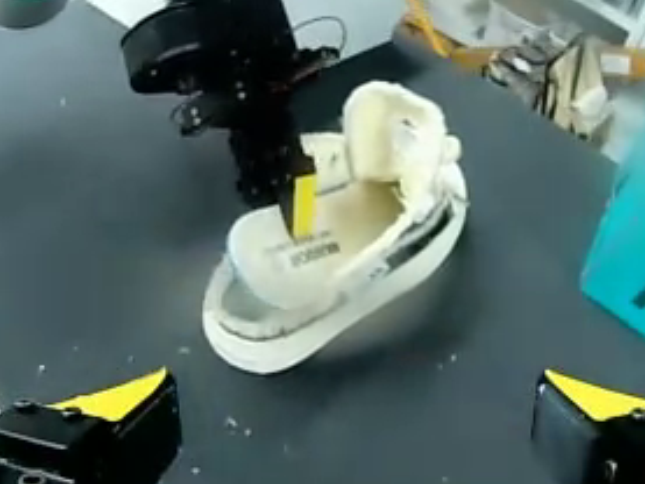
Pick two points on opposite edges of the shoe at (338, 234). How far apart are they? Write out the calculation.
Actual size ≈ 21.8 cm
Opposite edges: (219, 354), (446, 127)
Size in pixels = √((446 - 219)² + (354 - 127)²) = 321 px
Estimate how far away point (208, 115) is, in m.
0.32
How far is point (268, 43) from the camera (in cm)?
28.5
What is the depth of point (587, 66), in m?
1.74
